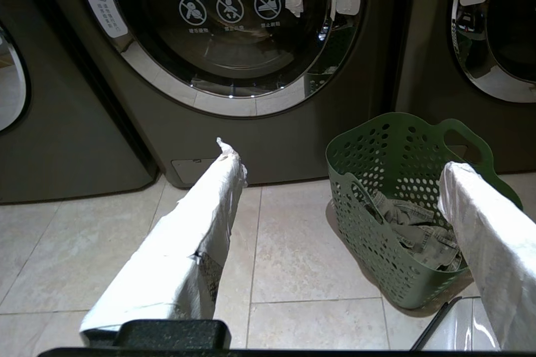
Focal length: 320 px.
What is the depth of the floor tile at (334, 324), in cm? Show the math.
True size ≈ 32.4 cm
Edges: (250, 324), (384, 324)
Apparent size = 384 − 250 = 134 px
Distance = focal length × true size ÷ apparent size = 320 × 32.4 ÷ 134 = 77.4 cm
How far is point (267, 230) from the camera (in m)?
0.943
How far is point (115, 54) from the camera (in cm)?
68.1
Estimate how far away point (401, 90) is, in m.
0.815
